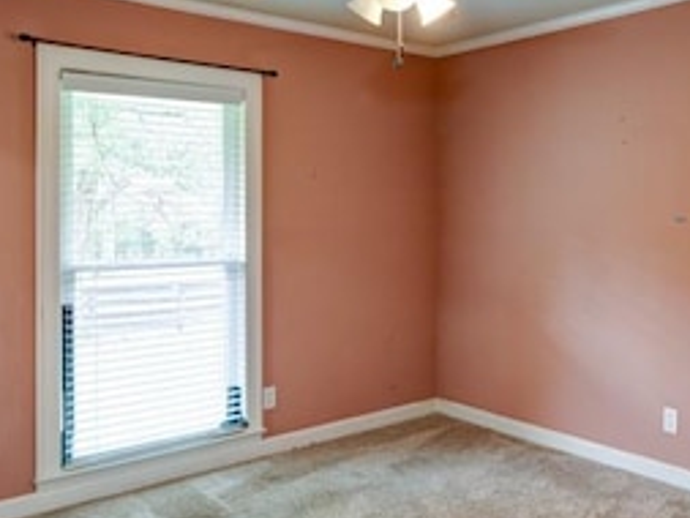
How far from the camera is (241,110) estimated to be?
4.23 m

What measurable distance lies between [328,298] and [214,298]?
73cm

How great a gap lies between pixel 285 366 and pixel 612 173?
6.96 feet

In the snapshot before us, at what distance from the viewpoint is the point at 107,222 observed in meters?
3.88

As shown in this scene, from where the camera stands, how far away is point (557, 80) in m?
4.21

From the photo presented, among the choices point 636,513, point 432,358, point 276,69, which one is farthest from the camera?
point 432,358

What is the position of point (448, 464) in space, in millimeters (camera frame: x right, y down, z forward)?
(582, 1087, 4169)

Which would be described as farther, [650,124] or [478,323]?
[478,323]

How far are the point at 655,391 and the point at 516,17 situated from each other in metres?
2.15

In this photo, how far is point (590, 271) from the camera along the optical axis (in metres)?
4.13

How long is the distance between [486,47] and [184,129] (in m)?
1.90

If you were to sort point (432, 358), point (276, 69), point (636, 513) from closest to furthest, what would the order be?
point (636, 513) < point (276, 69) < point (432, 358)

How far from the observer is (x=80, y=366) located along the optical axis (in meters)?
3.86

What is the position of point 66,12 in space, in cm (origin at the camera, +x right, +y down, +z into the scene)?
(-126, -116, 370)

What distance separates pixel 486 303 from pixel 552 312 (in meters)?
0.53

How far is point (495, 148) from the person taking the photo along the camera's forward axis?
464 centimetres

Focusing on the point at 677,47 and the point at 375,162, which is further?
the point at 375,162

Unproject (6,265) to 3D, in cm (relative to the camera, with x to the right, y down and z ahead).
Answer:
(-145, 1, 364)

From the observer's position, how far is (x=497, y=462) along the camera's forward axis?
4182 millimetres

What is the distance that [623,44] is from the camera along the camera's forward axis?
151 inches

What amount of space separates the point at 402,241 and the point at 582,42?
1.69 meters

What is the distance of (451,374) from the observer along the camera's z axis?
5075mm

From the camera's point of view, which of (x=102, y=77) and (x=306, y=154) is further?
(x=306, y=154)
